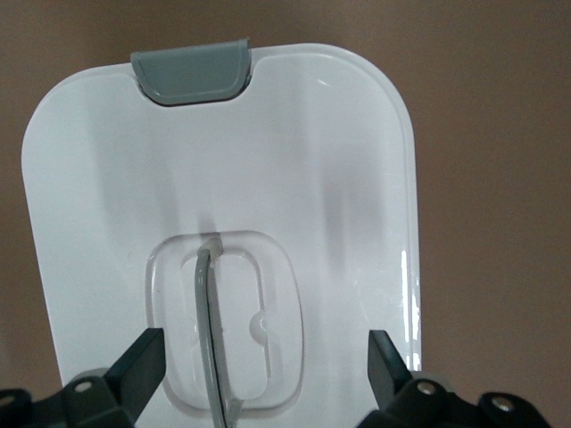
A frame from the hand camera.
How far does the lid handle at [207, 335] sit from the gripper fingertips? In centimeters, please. 4.9
